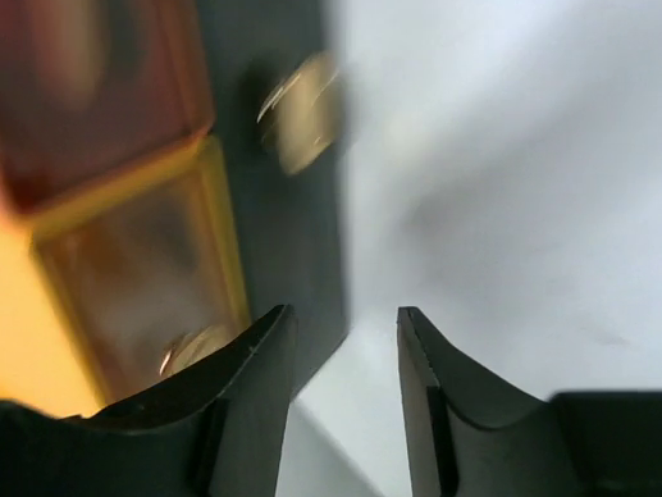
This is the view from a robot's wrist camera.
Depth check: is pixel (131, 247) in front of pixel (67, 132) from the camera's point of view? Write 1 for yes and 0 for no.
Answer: 0
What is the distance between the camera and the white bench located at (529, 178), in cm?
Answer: The white bench located at (529, 178) sits 20.6 cm from the camera.
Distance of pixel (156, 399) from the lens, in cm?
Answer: Looking through the camera, pixel (156, 399) is about 8.0 cm away.
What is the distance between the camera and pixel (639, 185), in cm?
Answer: The camera's distance to pixel (639, 185) comes out to 18.1 cm.
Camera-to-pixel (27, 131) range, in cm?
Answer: In this image, the depth of pixel (27, 131) is roughly 14.5 cm.
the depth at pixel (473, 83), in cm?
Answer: Measured from the camera, pixel (473, 83) is 20.1 cm away.
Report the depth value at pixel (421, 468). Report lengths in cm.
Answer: Relative to the camera, pixel (421, 468) sits at a depth of 8.8 cm.
